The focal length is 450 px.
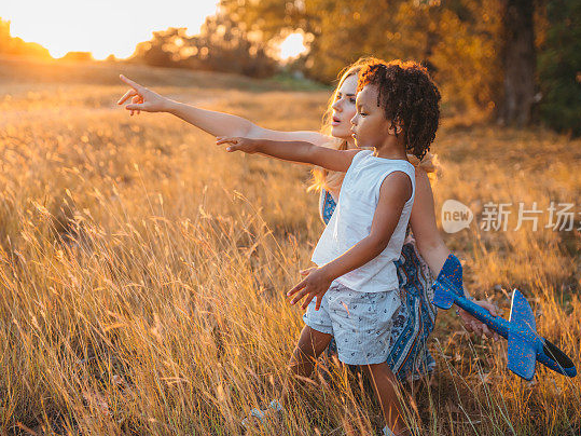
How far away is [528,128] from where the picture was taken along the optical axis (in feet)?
40.1

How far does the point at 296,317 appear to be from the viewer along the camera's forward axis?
103 inches

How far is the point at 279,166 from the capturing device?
791 centimetres

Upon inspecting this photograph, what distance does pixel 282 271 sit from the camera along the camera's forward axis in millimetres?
3197

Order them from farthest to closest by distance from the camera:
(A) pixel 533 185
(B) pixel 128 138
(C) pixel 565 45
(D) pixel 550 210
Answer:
(C) pixel 565 45 → (B) pixel 128 138 → (A) pixel 533 185 → (D) pixel 550 210

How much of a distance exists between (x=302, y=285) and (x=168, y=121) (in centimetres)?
1264

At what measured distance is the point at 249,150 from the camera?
198cm

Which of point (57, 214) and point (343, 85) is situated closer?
point (343, 85)

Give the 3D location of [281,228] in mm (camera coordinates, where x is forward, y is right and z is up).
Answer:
(4762, -101, -107)

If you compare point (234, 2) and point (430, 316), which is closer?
point (430, 316)

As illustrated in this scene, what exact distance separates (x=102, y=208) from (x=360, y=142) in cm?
308

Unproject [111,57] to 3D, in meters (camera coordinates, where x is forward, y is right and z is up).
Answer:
(60.99, -24.90, 22.24)

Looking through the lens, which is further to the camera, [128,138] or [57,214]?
[128,138]

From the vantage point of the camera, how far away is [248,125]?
227cm

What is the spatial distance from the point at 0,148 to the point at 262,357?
17.3 ft

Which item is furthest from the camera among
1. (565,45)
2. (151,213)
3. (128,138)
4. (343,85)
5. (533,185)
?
(565,45)

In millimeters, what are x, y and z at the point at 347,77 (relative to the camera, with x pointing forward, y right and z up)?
(2281, 276, 696)

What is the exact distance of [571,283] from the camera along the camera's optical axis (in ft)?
13.2

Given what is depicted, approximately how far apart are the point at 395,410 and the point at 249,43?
65.2 metres

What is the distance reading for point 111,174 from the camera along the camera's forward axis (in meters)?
6.04

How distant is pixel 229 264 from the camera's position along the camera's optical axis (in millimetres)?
2784

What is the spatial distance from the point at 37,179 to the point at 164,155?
10.5 ft

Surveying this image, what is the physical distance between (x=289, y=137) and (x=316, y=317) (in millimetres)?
941
